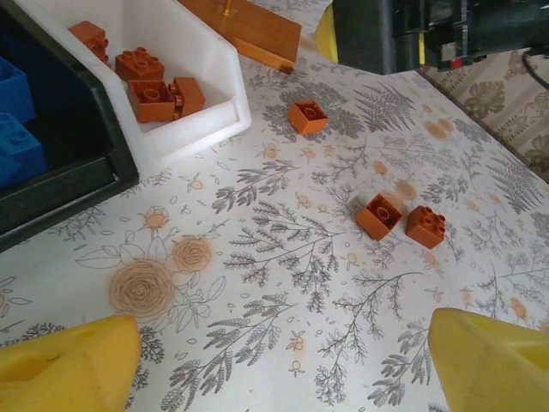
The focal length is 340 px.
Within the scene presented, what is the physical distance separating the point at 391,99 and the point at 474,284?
302mm

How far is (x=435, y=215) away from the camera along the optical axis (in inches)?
13.47

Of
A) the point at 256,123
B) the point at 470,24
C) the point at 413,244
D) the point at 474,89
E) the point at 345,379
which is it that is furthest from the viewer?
the point at 474,89

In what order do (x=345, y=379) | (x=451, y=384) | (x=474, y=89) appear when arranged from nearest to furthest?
1. (x=451, y=384)
2. (x=345, y=379)
3. (x=474, y=89)

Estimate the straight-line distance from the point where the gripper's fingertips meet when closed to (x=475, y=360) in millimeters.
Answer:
47

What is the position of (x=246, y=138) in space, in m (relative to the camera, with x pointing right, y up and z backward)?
(-0.031, 0.068, -0.337)

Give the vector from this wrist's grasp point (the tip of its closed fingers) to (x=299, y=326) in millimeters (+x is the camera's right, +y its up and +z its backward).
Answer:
(14, -52, -146)

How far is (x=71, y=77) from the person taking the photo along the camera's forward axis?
198mm

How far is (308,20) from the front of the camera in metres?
0.57

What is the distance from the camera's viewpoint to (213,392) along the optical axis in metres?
0.20

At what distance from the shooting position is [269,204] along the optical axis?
0.30 m

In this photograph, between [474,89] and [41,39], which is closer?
[41,39]

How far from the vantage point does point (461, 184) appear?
0.44 m

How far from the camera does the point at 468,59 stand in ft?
0.70

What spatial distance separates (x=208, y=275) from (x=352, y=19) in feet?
0.62

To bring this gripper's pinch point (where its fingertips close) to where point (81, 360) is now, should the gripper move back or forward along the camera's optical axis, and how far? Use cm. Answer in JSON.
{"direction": "back", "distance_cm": 2.4}

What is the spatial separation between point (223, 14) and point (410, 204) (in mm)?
340

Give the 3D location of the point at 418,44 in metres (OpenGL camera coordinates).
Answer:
(0.082, 0.095, -0.194)

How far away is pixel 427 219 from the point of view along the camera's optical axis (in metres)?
0.33

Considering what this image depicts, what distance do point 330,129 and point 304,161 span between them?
80 mm

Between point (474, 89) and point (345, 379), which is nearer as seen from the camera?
point (345, 379)

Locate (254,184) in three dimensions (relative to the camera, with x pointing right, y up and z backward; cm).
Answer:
(-2.1, 2.0, -30.5)

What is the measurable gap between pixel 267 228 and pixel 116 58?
20.9cm

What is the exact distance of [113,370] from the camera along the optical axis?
0.08 meters

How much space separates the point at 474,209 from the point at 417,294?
184 mm

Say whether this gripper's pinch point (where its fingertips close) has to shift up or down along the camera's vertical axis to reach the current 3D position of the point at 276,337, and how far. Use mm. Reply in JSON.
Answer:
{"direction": "down", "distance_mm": 56}

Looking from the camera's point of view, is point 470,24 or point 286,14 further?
point 286,14
